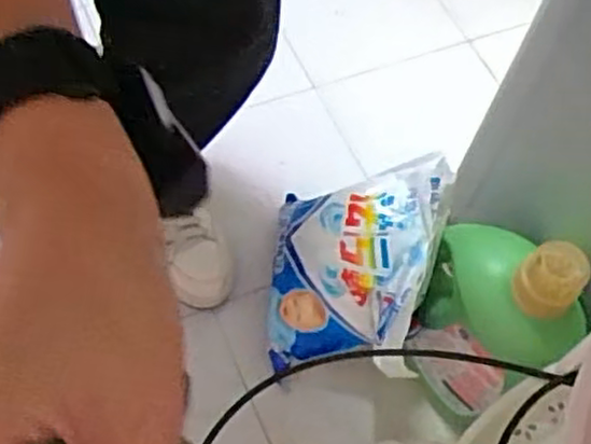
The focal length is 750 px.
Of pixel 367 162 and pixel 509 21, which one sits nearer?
pixel 367 162

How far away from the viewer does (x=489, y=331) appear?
0.778 metres

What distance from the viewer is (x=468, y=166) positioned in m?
0.894

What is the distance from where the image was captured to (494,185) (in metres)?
0.856

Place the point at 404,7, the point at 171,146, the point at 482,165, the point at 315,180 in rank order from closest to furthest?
1. the point at 171,146
2. the point at 482,165
3. the point at 315,180
4. the point at 404,7

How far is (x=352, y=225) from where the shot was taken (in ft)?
3.099

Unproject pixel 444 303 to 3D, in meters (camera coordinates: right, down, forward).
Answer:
(0.175, 0.096, 0.892)

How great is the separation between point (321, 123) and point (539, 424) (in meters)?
0.718

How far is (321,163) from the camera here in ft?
3.995

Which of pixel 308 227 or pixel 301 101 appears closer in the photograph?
pixel 308 227

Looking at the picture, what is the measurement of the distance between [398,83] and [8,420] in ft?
3.982

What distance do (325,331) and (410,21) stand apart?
72.6cm

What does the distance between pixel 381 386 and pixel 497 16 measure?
788mm

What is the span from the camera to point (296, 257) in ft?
3.096

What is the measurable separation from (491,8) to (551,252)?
862mm

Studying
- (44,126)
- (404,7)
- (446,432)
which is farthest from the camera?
(404,7)

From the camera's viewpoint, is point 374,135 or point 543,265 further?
point 374,135

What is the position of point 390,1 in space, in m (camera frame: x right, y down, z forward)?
(0.178, -0.414, 1.416)

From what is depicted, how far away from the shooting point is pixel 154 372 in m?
0.204

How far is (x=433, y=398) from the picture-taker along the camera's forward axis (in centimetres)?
99.5

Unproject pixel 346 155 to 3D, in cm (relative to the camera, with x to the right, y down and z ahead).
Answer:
(8.2, -10.8, 122.3)

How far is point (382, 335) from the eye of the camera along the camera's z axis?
83.5cm

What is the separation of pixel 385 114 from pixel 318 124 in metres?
0.130
